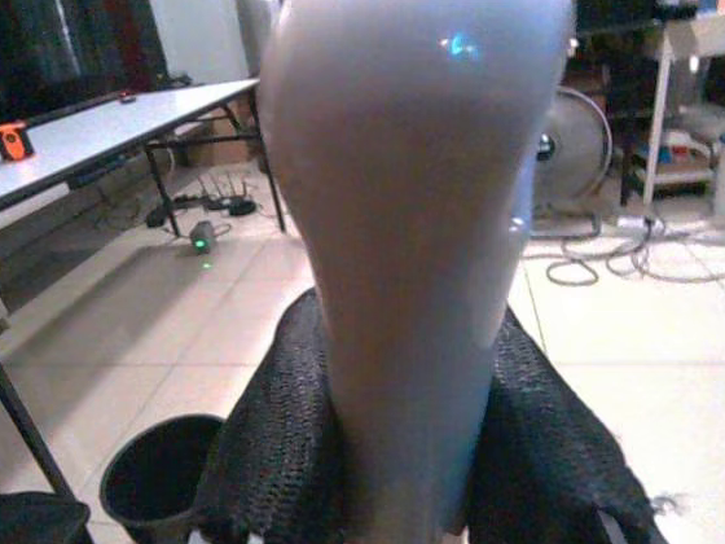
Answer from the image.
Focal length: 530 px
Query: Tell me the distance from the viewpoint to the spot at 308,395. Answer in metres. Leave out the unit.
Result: 0.065
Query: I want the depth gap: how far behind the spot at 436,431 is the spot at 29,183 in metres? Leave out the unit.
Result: 0.887
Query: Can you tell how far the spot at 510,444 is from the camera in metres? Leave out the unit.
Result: 0.064
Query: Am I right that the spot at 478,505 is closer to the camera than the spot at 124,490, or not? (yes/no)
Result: yes
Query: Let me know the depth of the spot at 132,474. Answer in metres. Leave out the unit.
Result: 0.891
